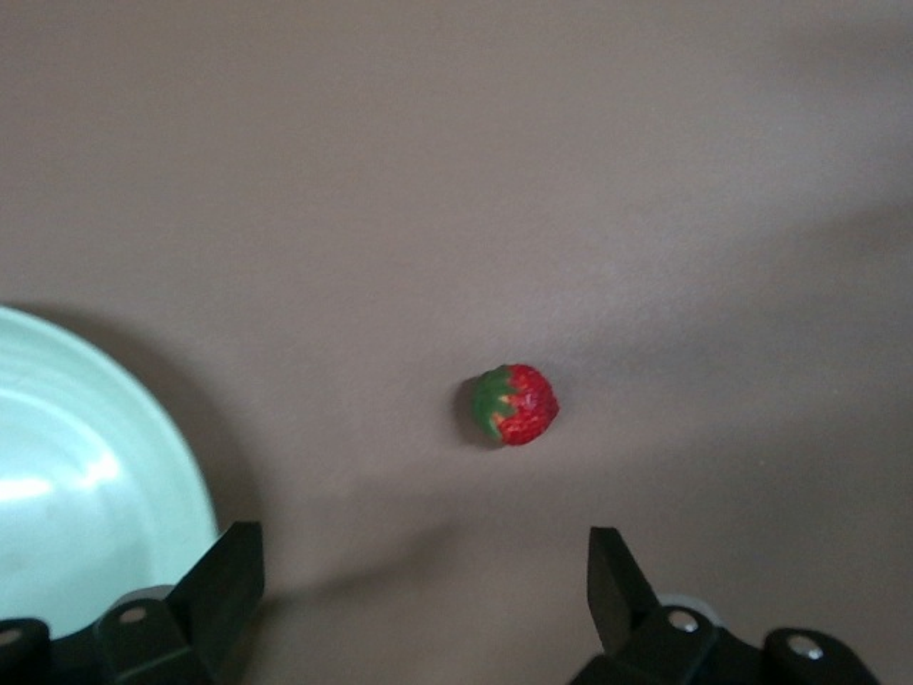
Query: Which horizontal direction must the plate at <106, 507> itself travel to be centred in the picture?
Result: right
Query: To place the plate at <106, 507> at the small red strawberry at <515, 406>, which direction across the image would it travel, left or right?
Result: right
